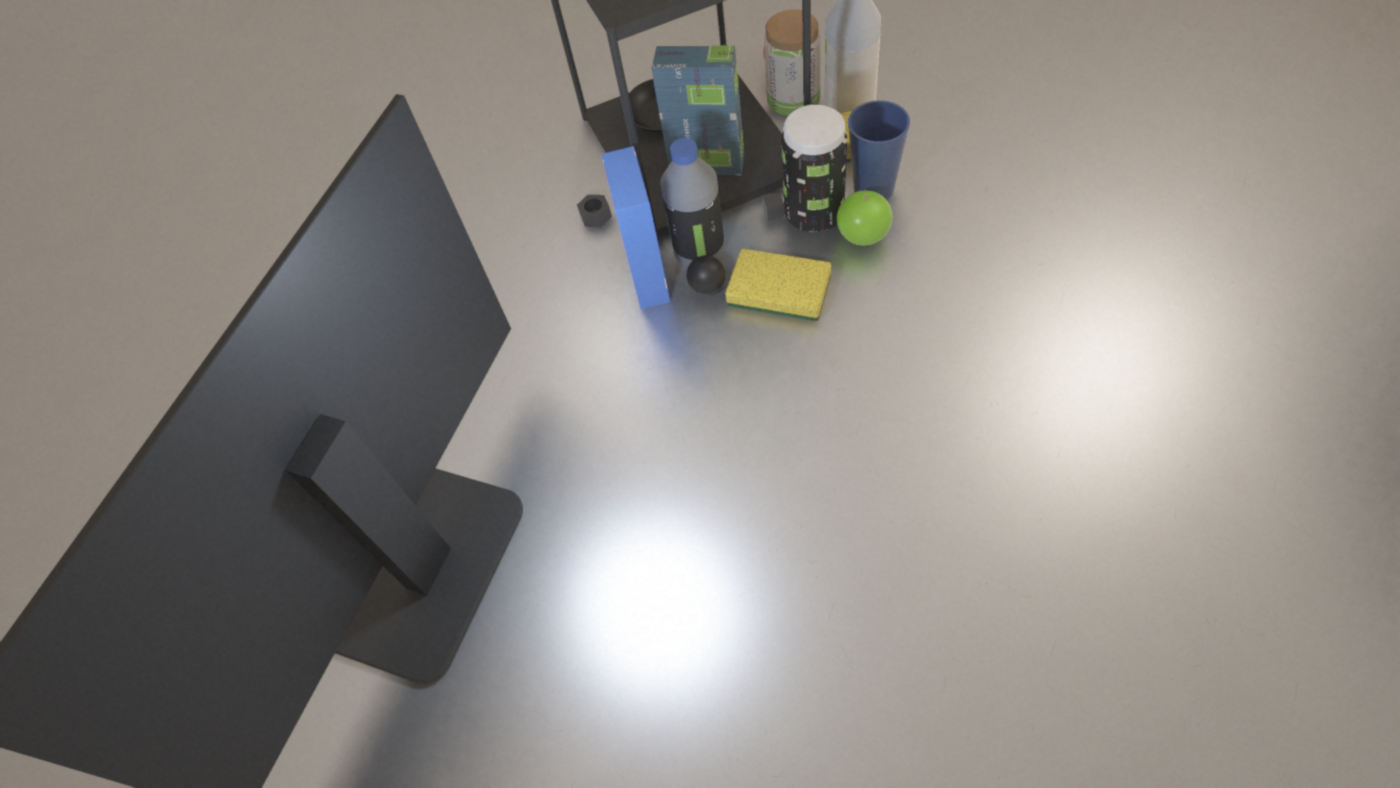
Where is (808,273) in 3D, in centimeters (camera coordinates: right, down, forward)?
(13.0, -14.5, 114.5)

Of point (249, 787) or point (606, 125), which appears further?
point (606, 125)

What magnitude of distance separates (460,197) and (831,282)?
20.71 inches

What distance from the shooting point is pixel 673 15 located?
98.0 centimetres

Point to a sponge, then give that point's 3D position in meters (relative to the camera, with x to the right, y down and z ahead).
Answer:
(779,284), at (0.095, -0.131, 1.141)

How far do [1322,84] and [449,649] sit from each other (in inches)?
50.91

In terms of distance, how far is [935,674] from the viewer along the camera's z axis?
0.906 meters

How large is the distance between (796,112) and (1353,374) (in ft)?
2.206

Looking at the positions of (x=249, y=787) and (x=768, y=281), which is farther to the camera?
(x=768, y=281)

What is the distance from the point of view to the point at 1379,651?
876 mm

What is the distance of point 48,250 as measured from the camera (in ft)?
4.380

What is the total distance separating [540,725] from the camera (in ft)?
3.013

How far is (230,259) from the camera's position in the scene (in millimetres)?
1290

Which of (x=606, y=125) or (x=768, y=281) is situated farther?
(x=606, y=125)

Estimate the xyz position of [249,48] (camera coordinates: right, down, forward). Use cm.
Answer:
(-72.4, -55.5, 153.4)

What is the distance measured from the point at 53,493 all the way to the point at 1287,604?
1335mm

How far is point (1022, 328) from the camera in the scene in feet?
3.613

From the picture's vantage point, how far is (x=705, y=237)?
45.43 inches

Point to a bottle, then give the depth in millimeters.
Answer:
(692, 204), 1102 millimeters
